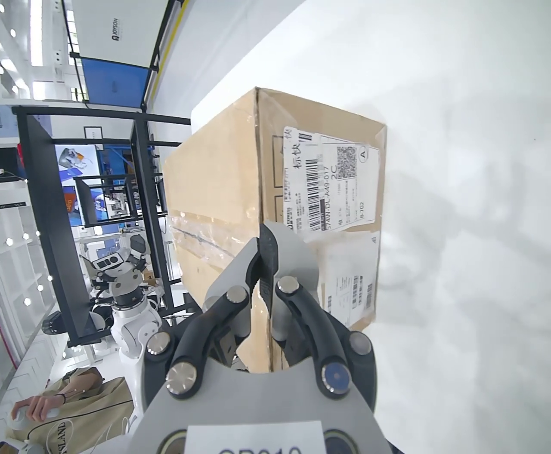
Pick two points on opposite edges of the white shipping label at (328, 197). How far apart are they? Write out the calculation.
Real size: about 7.7 cm
Endpoints: (326, 231), (332, 137)
Apparent size = sqrt((332 - 326)^2 + (231 - 137)^2) = 94 px
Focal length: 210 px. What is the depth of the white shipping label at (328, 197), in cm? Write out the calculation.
Depth = focal length * real size / apparent size = 210 * 7.7 / 94 = 17.2 cm
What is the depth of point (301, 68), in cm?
29.2
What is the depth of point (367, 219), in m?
0.217
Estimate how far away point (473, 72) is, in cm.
15.1
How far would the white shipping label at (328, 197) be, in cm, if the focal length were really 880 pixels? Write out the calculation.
Depth = focal length * real size / apparent size = 880 * 7.7 / 94 = 72.1 cm
